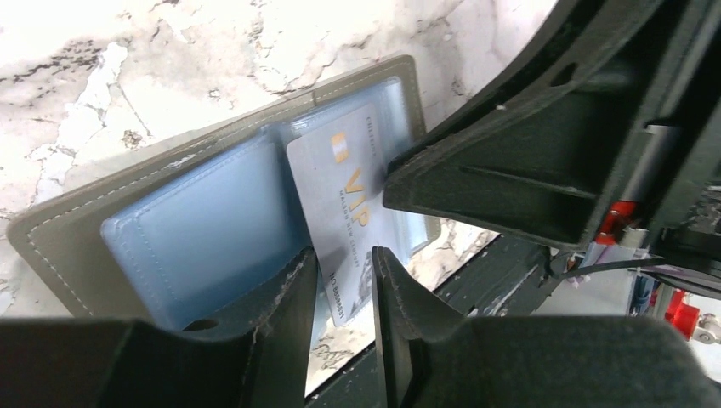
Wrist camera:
<question>How far away from the fingertips is the pale VIP credit card at (337, 161)? A rough figure will do.</question>
<answer>Approx. 4 centimeters.</answer>
